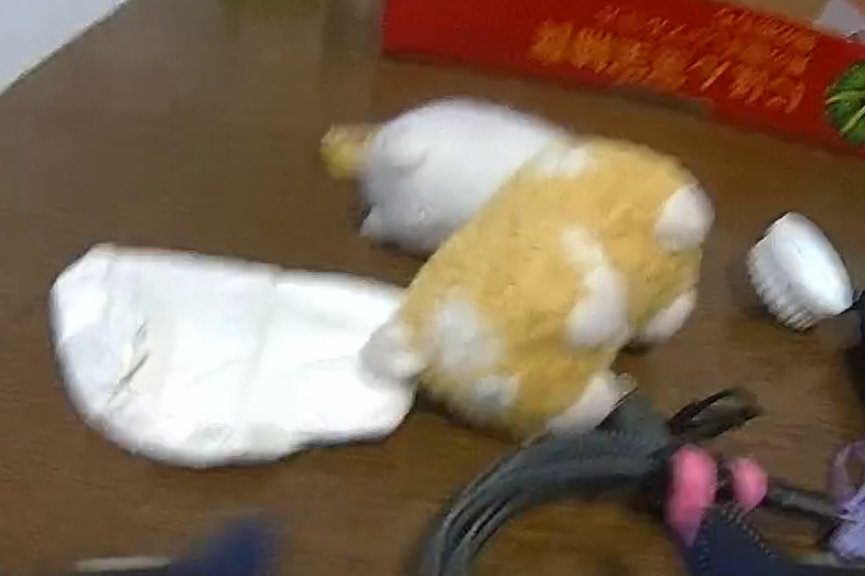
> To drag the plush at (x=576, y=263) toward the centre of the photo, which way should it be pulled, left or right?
Left
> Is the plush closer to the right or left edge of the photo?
Right
